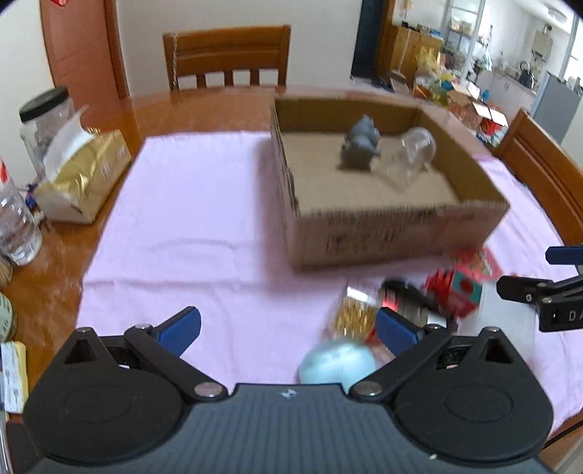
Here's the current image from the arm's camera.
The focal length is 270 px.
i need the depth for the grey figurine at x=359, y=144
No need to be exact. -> The camera is 0.31 m from the grey figurine at x=359, y=144.
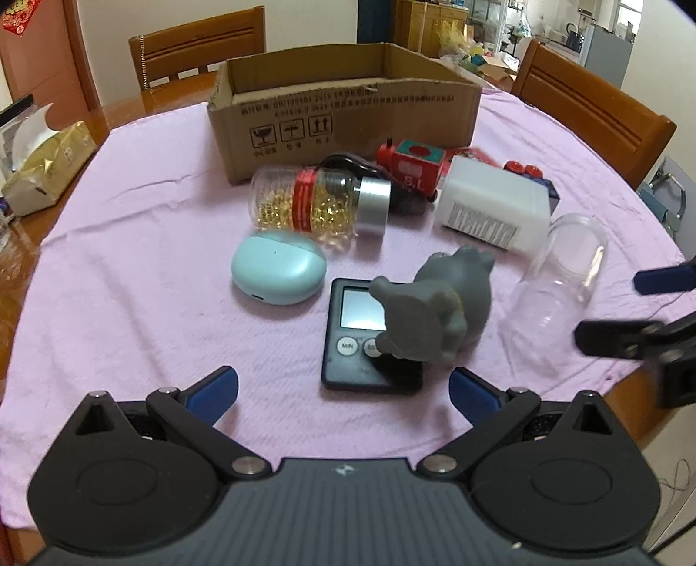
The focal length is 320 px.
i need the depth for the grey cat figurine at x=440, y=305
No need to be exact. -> The camera is 0.13 m from the grey cat figurine at x=440, y=305.
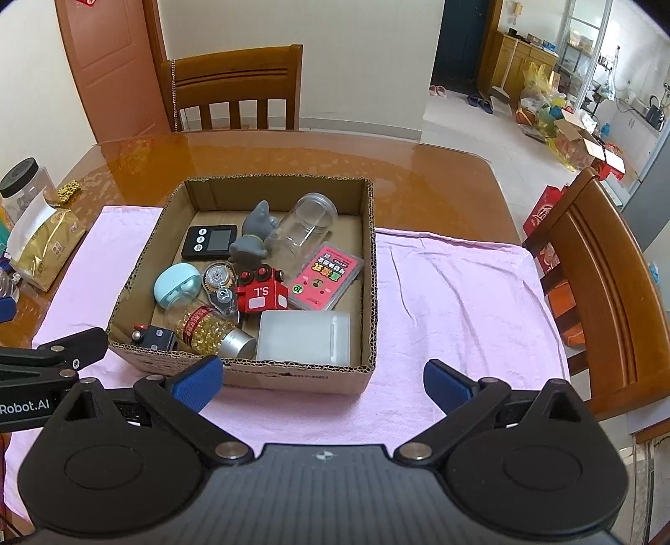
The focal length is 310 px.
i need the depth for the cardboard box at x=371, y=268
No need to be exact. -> The camera is 0.29 m from the cardboard box at x=371, y=268.
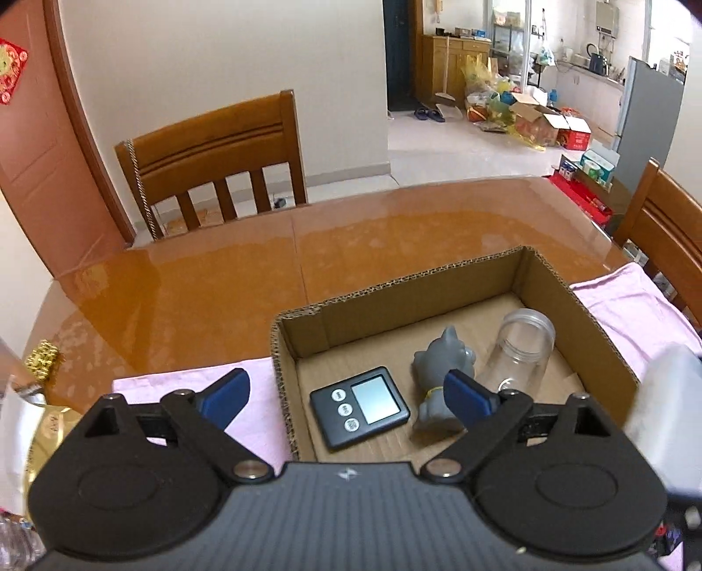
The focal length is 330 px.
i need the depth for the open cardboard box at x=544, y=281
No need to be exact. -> The camera is 0.27 m from the open cardboard box at x=544, y=281.
